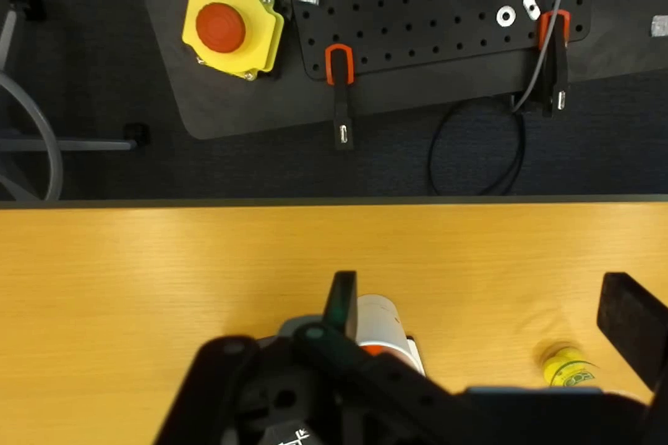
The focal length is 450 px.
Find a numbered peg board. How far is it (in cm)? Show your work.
Position in the image: (402, 33)
Edge pixels: (299, 40), (537, 40)
Size in the image = 537 - 299 = 238 px
Physical size ≈ 25.1 cm
Distance = focal length * physical size / size in the image = 450 * 25.1 / 238 = 47.5 cm
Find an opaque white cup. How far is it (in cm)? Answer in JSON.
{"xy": [380, 328], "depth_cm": 42.9}
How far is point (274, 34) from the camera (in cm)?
44.5
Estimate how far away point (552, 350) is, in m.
0.55
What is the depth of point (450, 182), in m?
1.54
